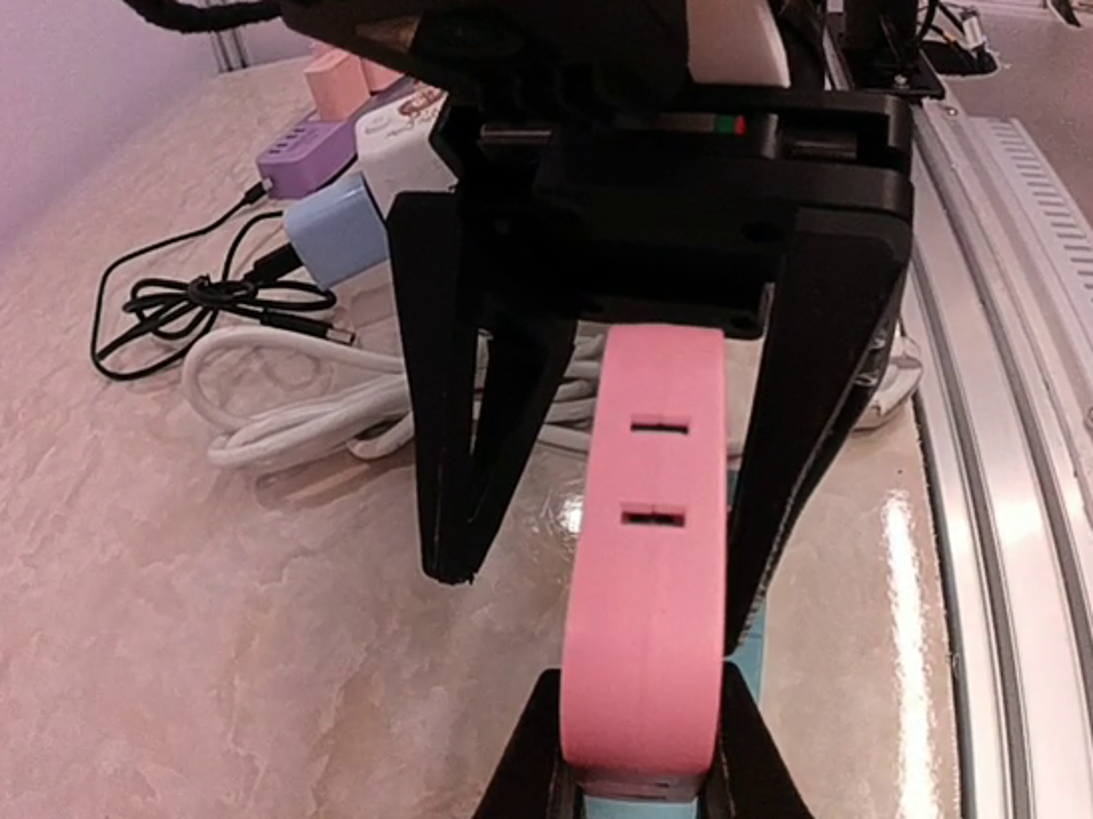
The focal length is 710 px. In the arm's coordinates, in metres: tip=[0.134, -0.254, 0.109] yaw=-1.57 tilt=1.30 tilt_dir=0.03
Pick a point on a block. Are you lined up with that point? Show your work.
Block: pixel (653, 523)
Where the gripper would land if lowered vertically: (633, 693)
Error right in the image ≈ 0.006 m
Error up in the image ≈ 0.008 m
Image right, in the arm's axes = (cos(yaw), sin(yaw)) = (cos(-1.57), sin(-1.57)) = (0.001, -1.000)
Image up, in the arm's axes = (-sin(yaw), cos(yaw)) = (1.000, 0.001)
Move = error right × image right + error up × image up = 0.006 × (0.001, -1.000) + 0.008 × (1.000, 0.001) = (0.008, -0.006) m
Goal = tip + move = (0.134, -0.254) + (0.008, -0.006) = (0.142, -0.260) m
Length of the move = √(0.008² + (-0.006)²) = 0.010 m
Lined up (within 0.02 m)? 0.010 < 0.02, so yes
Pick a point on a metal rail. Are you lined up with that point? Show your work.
Metal rail: pixel (1063, 523)
Where the gripper would land if lowered vertically: (633, 693)
Error right in the image ≈ 0.144 m
Error up in the image ≈ 0.078 m
Image right, in the arm's axes = (cos(yaw), sin(yaw)) = (cos(-1.57), sin(-1.57)) = (0.001, -1.000)
Image up, in the arm's axes = (-sin(yaw), cos(yaw)) = (1.000, 0.001)
Move = error right × image right + error up × image up = 0.144 × (0.001, -1.000) + 0.078 × (1.000, 0.001) = (0.078, -0.144) m
Goal = tip + move = (0.134, -0.254) + (0.078, -0.144) = (0.212, -0.398) m
Length of the move = √(0.078² + (-0.144)²) = 0.164 m
Lined up (within 0.02 m)? 0.164 ≥ 0.02, so no
